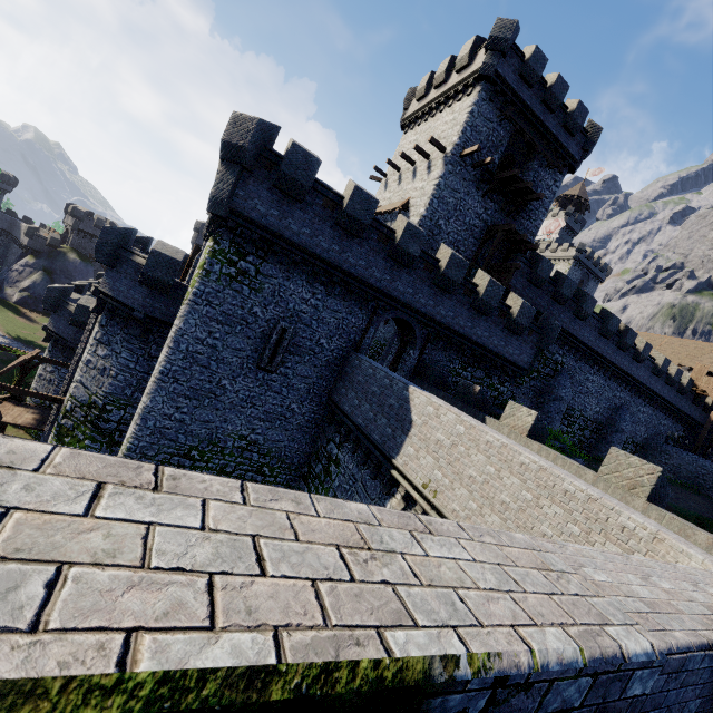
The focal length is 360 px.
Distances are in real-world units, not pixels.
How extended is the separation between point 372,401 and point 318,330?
4.83 metres

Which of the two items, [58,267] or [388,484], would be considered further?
[58,267]

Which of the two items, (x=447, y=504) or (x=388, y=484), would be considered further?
(x=388, y=484)

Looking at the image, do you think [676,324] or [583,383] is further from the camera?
[676,324]

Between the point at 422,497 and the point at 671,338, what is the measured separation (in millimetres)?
63863

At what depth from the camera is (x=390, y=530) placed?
192 cm

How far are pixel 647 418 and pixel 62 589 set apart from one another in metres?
47.8

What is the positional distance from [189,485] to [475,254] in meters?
26.7

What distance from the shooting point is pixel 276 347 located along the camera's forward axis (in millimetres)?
16594

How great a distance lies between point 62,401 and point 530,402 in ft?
104

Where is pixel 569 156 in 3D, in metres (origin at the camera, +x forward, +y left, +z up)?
(26.27, -15.72, 14.73)

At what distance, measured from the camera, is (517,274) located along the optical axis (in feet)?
80.4

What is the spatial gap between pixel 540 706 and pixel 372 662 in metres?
1.03

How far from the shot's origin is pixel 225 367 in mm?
16000

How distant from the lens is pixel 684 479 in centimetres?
3409

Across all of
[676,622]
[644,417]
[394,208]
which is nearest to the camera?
[676,622]

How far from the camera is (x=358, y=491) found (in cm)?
1416

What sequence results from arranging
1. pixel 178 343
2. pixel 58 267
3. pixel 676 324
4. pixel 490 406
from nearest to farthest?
pixel 178 343, pixel 490 406, pixel 58 267, pixel 676 324

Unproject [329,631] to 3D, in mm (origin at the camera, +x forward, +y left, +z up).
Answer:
(1126, 86, -867)

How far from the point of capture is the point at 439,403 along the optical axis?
1138 cm

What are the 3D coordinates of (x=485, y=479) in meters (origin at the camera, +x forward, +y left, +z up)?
(9.07, -3.27, -3.13)

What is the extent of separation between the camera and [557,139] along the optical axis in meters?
25.4

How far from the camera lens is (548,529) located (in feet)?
24.4
